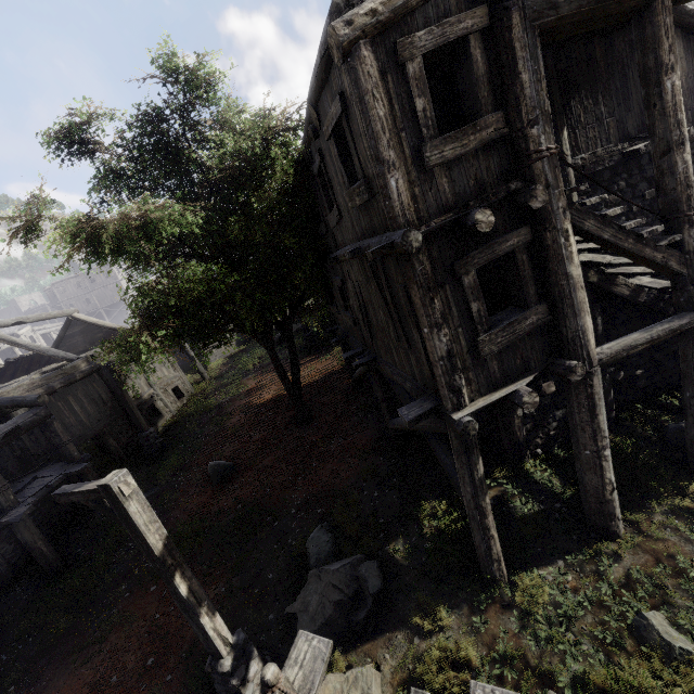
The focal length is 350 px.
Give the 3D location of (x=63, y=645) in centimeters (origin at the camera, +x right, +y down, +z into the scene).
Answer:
(-698, 735, 854)

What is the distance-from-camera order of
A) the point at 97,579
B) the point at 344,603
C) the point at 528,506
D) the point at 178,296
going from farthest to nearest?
the point at 97,579
the point at 178,296
the point at 528,506
the point at 344,603

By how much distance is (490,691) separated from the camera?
11.8ft

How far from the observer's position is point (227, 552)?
9.47m

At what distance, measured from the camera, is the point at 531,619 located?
222 inches

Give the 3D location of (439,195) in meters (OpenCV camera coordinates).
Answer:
(1.31, -2.13, 4.89)

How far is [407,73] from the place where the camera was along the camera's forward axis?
446 cm

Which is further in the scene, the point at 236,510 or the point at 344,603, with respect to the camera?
the point at 236,510

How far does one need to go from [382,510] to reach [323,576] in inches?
84.1

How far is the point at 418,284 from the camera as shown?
4.98 meters

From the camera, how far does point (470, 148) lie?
4.80 meters

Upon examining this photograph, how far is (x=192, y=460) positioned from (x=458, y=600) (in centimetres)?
1217

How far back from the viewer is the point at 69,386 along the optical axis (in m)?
15.6

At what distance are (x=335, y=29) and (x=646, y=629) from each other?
29.9ft

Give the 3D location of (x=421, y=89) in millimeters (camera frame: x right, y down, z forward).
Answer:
(969, -3360, 4527)

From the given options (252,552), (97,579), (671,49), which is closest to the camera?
(671,49)

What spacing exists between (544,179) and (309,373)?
15634 mm

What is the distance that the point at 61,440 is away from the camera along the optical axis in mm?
12430

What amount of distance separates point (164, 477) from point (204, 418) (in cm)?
460

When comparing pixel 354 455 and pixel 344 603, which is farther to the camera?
pixel 354 455

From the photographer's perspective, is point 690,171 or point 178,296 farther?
point 178,296

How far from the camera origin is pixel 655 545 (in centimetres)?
600

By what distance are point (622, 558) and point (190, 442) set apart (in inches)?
628
